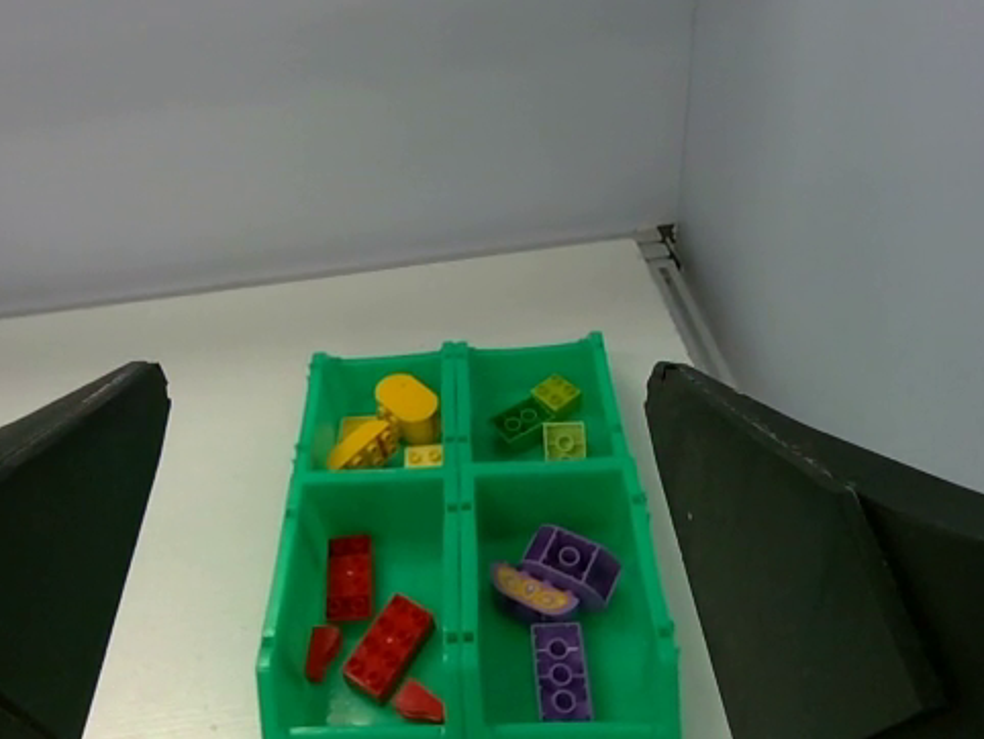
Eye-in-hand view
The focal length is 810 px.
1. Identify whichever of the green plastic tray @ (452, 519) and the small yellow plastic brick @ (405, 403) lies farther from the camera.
The small yellow plastic brick is deeper.
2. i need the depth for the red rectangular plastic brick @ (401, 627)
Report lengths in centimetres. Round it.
That's 53 centimetres.
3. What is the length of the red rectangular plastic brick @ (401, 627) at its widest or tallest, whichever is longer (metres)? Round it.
About 0.06 metres, I think.
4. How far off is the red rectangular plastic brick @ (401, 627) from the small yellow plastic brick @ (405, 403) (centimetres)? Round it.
About 19 centimetres, straight-line.
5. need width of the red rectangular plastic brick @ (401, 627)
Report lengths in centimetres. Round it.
Around 3 centimetres, I'd say.
